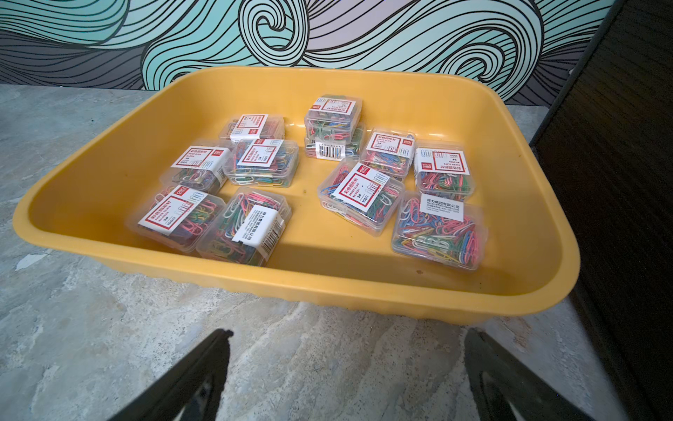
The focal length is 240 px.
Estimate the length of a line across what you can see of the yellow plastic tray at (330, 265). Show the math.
True size ≈ 34.8 cm
Edges: (82, 147), (564, 215)
Apparent size = √((564 − 82)² + (215 − 147)²) = 487 px
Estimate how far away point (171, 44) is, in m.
0.420
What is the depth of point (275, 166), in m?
0.255
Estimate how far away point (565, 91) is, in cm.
20.0
